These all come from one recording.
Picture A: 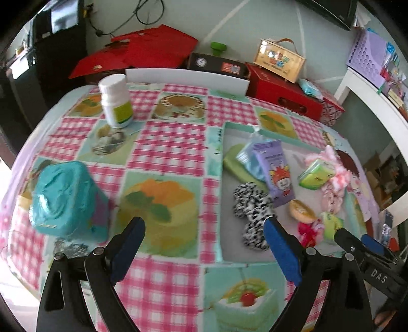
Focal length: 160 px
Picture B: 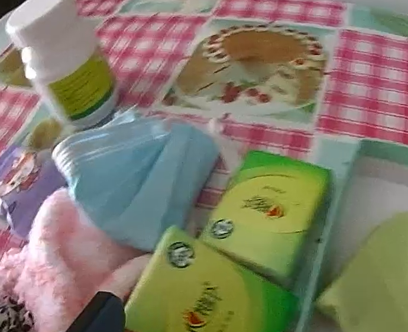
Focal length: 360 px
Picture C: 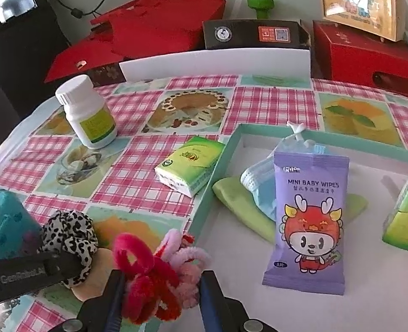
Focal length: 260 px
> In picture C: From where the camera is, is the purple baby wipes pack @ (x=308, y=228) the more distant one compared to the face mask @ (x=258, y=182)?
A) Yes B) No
B
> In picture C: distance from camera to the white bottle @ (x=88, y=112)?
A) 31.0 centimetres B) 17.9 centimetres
A
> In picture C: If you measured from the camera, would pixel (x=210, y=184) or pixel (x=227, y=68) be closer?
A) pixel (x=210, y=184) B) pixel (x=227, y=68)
A
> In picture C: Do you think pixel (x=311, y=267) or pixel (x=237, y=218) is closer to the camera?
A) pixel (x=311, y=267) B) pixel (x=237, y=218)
A
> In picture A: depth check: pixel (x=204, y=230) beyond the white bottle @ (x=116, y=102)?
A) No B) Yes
A
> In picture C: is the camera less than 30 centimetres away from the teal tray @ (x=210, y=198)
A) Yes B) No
A
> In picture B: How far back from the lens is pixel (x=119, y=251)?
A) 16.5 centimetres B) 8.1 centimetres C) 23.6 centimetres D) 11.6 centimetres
A
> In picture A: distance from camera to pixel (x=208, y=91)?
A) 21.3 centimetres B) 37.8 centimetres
B
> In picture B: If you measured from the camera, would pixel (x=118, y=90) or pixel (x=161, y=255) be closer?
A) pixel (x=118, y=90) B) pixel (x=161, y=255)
B
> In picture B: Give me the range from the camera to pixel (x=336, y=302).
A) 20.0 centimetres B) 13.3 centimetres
B
